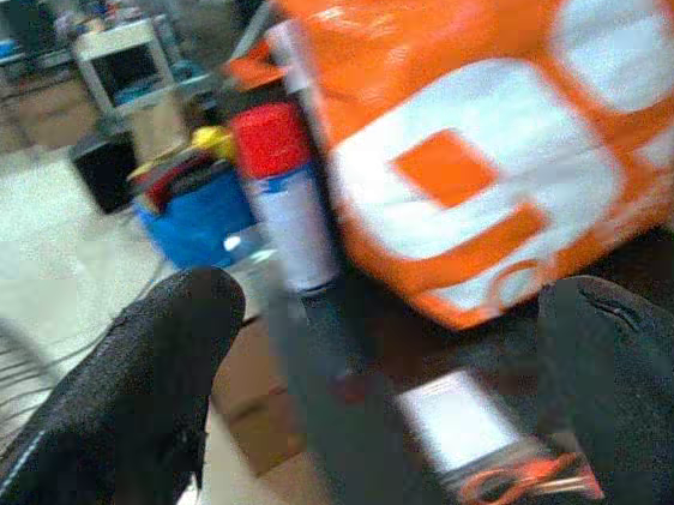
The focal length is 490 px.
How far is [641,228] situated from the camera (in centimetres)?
44.6

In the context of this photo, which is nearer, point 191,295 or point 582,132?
point 191,295

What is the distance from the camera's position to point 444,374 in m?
0.41

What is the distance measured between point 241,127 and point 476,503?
0.38m

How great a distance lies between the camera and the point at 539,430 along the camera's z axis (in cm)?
34.8

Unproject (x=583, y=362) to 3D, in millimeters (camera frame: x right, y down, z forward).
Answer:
(43, 20, 84)

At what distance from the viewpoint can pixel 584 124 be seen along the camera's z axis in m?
0.37

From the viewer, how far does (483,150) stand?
375mm

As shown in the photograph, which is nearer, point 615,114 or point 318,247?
point 615,114

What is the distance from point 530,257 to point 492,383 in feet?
0.38

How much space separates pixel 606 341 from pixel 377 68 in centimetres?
34.8

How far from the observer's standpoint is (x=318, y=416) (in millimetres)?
420

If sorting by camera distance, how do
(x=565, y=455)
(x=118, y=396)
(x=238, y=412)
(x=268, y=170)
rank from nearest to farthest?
(x=118, y=396)
(x=565, y=455)
(x=268, y=170)
(x=238, y=412)

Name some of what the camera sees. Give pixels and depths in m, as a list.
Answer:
- keys (509, 481): 0.325 m

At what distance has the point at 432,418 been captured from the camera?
38.2 cm

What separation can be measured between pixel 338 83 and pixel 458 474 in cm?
32.3

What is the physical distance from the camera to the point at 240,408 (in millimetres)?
912

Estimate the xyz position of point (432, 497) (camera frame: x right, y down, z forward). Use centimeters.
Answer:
(6.6, 17.1, 33.2)
